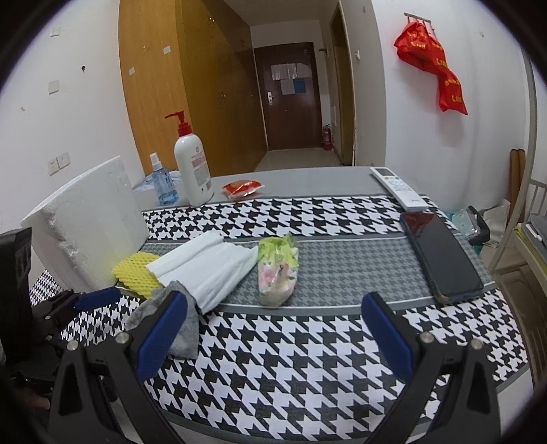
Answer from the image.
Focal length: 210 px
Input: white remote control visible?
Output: yes
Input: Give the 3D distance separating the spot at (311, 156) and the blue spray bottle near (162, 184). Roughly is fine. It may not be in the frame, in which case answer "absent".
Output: 309 cm
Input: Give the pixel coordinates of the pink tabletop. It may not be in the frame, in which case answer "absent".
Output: absent
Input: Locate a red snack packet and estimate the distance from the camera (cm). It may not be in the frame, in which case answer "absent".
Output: (241, 188), 39 cm
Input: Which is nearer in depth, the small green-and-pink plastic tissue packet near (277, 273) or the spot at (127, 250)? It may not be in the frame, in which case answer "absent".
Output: the small green-and-pink plastic tissue packet near (277, 273)
